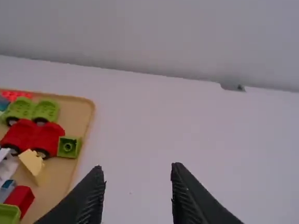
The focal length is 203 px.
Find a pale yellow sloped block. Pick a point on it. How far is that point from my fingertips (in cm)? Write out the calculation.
Where the fingertips would meet: pixel (138, 175), depth ≈ 9.5 cm
Pale yellow sloped block: pixel (31, 162), depth ≈ 30.0 cm
Ahead = object depth - fingertip depth = 30.0 - 9.5 = 20.5 cm
Right of the fingertips ≈ -15.8 cm
Down from the fingertips ≈ 5.7 cm
Distance = √(ahead² + right² + down²) = √(20.5² + (-15.8)² + 5.7²) = 26.5 cm
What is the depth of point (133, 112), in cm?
45.0
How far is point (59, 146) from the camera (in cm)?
33.9
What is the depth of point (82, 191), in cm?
6.7
